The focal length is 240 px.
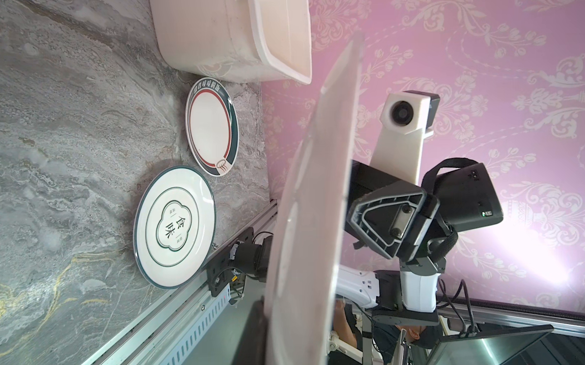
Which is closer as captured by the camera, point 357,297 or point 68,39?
point 68,39

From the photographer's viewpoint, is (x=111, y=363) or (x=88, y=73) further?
(x=111, y=363)

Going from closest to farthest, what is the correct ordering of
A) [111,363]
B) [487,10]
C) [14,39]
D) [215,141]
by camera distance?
[14,39] < [111,363] < [215,141] < [487,10]

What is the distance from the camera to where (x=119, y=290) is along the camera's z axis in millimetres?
298

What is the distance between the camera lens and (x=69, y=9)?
0.237 meters

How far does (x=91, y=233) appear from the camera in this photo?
0.263 meters

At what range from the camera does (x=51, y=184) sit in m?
0.226

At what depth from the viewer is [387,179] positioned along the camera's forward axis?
0.236m

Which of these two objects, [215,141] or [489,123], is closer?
[215,141]

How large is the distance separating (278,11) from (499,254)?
0.842 meters

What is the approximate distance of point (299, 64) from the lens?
22.23 inches

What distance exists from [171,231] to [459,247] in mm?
776

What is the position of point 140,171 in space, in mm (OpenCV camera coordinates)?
(-216, -15, 327)

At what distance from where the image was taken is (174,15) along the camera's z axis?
0.325m

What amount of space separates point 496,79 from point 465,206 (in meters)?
0.568

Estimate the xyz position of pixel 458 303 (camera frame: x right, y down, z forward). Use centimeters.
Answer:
(47.8, 32.9, 74.8)

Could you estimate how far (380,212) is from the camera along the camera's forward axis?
0.223 m

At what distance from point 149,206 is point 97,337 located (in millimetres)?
152

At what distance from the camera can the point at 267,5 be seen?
55.2cm

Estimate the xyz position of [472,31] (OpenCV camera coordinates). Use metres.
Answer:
(0.452, -0.359, 0.633)

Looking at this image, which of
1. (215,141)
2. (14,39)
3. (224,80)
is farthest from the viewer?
(224,80)

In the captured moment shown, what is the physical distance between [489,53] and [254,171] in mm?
666

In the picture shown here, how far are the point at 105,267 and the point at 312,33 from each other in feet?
2.440
